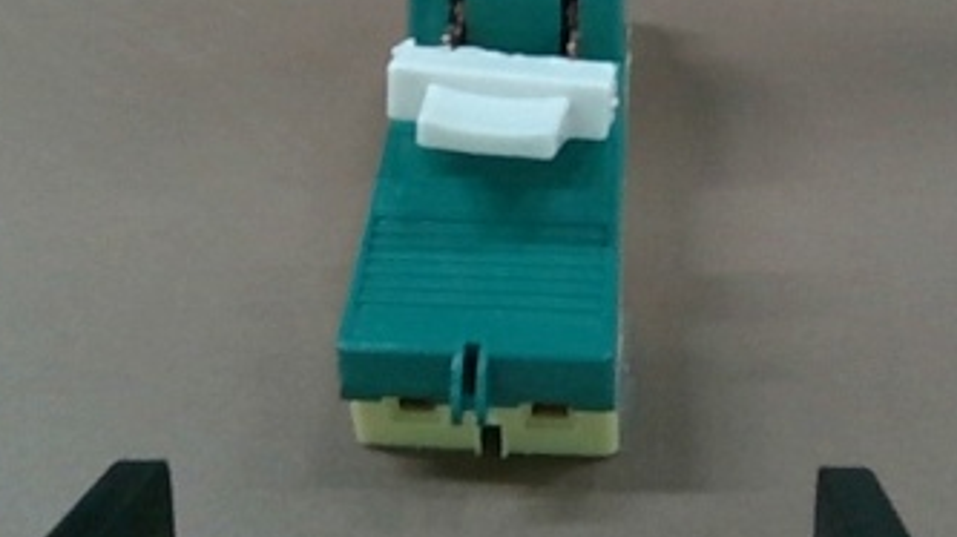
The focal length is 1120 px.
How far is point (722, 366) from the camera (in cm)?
19.8
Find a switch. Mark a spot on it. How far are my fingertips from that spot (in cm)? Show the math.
Where the fingertips would meet: pixel (493, 530), depth ≈ 16.4 cm
Switch: pixel (489, 199), depth ≈ 18.8 cm
Ahead = object depth − fingertip depth = 18.8 − 16.4 = 2.4 cm
Right of the fingertips ≈ -0.2 cm
Down from the fingertips ≈ -4.7 cm
Total distance = √(ahead² + right² + down²) = √(2.4² + (-0.2)² + (-4.7)²) = 5.3 cm
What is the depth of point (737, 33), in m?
0.27
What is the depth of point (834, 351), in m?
0.20
